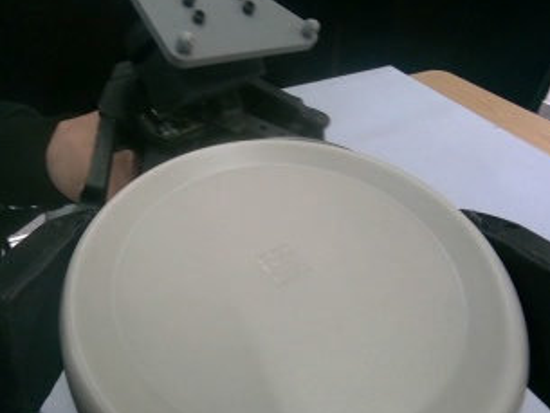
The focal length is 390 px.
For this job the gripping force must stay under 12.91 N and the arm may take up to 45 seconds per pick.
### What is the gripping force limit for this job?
The gripping force must stay under 12.91 N.

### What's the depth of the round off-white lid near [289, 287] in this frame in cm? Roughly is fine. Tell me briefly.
Maybe 7 centimetres.

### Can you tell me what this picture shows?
A round, off-white, plate-like object sits between dark gripper parts, with white paper on a wooden surface behind it.

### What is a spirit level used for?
It is used to check whether a surface is perfectly horizontal or vertical.

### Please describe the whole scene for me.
A pale, round, shallow object with a raised rim fills most of the view, with black gripper parts on both sides. Behind it are a dark mechanism with a grey panel on top, part of a person's hand, and white paper on a light wooden surface. The far background is very dark.

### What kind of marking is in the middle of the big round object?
A faint, raised squarish mark

